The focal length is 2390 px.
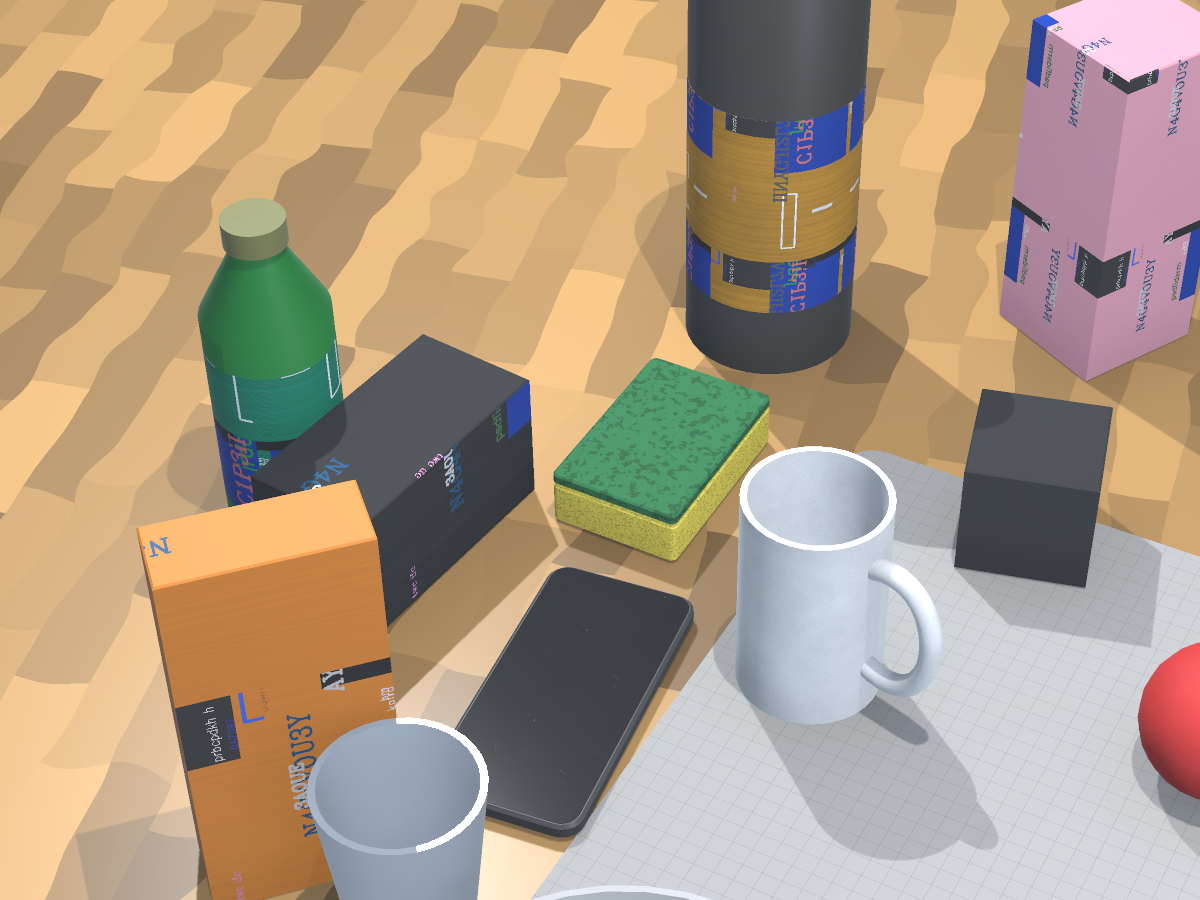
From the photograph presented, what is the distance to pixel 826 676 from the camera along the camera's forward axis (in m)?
1.04

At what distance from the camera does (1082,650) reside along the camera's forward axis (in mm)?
1086

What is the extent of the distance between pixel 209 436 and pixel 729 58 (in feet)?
1.07

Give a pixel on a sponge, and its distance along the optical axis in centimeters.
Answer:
[661,458], 114.8 centimeters

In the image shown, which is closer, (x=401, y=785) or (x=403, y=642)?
(x=401, y=785)

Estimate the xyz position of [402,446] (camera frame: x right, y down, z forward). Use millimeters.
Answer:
(-91, -2, 1097)

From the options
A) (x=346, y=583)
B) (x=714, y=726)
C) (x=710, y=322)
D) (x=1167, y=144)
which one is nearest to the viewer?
(x=346, y=583)

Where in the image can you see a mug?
(822, 591)

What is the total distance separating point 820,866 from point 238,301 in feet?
1.18

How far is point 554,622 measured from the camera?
109.5cm

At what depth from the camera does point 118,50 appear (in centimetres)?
150.0

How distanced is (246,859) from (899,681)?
0.940ft

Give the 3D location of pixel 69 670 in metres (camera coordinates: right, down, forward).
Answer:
(-0.242, 0.101, 1.090)

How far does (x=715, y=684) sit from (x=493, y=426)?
0.16 m

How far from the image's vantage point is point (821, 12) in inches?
43.60

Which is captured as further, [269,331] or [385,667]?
[269,331]

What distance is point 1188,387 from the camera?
1229 millimetres

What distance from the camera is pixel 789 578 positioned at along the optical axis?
3.283 feet

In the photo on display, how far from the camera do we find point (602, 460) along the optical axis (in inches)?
45.19
